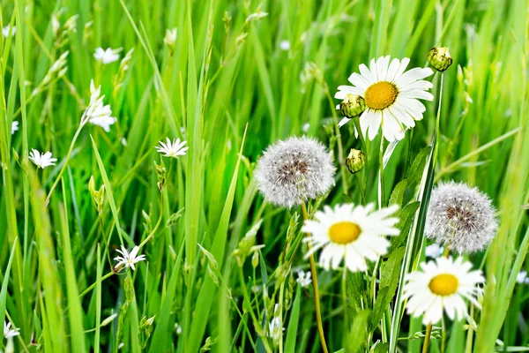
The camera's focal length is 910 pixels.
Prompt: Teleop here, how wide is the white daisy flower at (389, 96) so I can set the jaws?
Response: roughly 5.1 centimetres

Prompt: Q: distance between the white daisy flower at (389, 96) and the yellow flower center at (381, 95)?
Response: roughly 0.4 centimetres

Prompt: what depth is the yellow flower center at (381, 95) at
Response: roughly 43.6 centimetres

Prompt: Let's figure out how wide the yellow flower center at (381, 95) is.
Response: roughly 1.6 centimetres

